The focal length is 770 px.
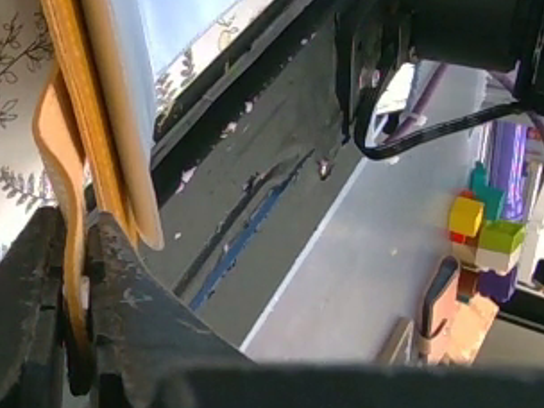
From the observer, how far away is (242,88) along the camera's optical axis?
324 millimetres

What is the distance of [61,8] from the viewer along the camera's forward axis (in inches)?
5.03

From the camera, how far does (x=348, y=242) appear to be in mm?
512

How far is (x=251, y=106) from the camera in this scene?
0.33 meters

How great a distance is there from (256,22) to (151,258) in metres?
0.11

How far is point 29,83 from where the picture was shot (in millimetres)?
192

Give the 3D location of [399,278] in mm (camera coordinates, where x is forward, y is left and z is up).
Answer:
(689, -100, -60)

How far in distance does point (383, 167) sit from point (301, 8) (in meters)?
0.20

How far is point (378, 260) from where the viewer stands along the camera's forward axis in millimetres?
602

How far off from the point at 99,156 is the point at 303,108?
0.789ft

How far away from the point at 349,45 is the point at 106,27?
0.900ft

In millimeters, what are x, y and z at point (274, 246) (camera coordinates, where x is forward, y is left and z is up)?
(387, 0, -20)

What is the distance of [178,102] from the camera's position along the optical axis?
0.907 ft

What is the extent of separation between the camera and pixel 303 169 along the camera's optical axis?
0.40m

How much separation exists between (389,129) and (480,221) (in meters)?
0.37

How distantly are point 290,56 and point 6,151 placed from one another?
18.3cm

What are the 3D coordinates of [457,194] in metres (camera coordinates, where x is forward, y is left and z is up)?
(0.840, -0.179, 0.012)

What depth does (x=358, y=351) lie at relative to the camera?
2.046 feet
